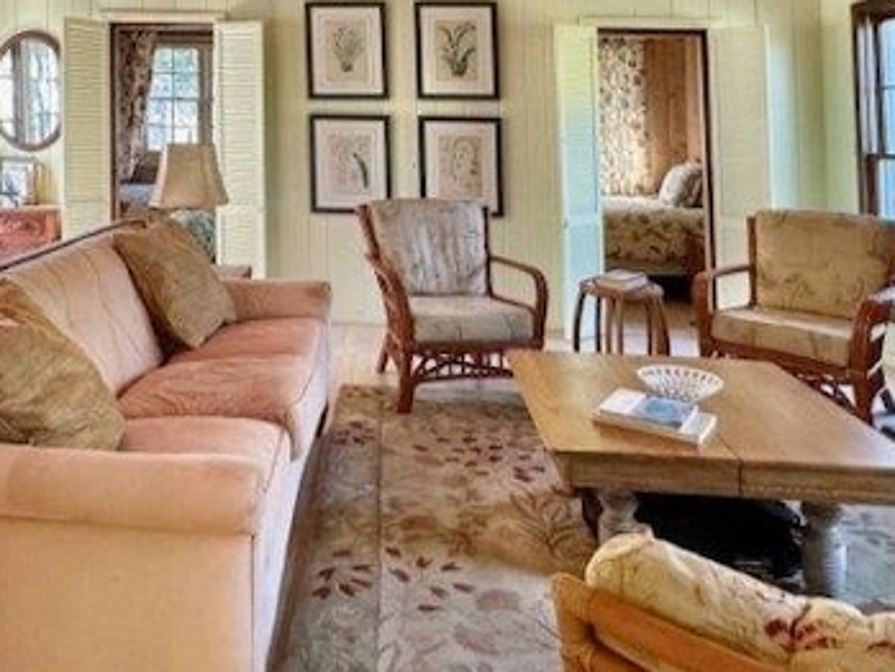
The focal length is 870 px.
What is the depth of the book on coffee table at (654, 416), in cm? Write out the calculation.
Edges: (599, 403), (715, 430)
Actual size ≈ 32.6 cm
Size in the image = √((715 − 599)² + (430 − 403)²) = 119 px
Distance from the camera = focal length × actual size ÷ size in the image = 870 × 32.6 ÷ 119 = 238.3 cm
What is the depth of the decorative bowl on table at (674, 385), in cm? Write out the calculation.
Edges: (636, 373), (721, 390)
Actual size ≈ 27.4 cm
Size in the image = √((721 − 636)² + (390 − 373)²) = 87 px
Distance from the camera = focal length × actual size ÷ size in the image = 870 × 27.4 ÷ 87 = 274.0 cm
